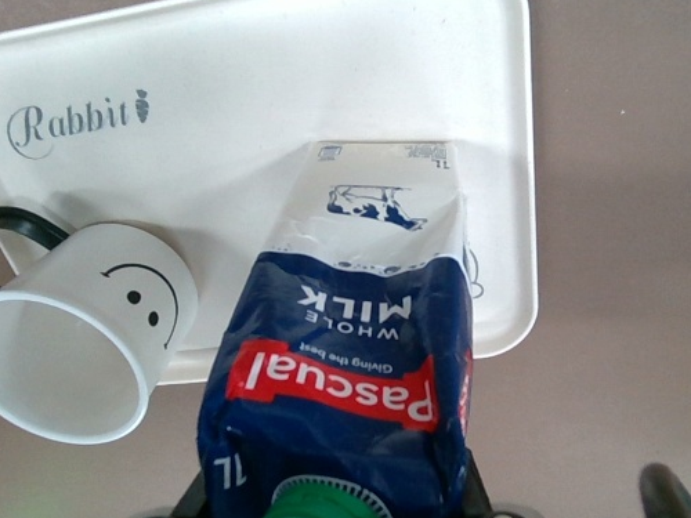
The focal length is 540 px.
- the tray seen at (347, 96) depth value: 26.7 centimetres
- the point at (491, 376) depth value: 34.5 centimetres
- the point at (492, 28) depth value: 24.2 centimetres
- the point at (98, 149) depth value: 29.9 centimetres
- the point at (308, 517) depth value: 10.9 centimetres
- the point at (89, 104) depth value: 28.8 centimetres
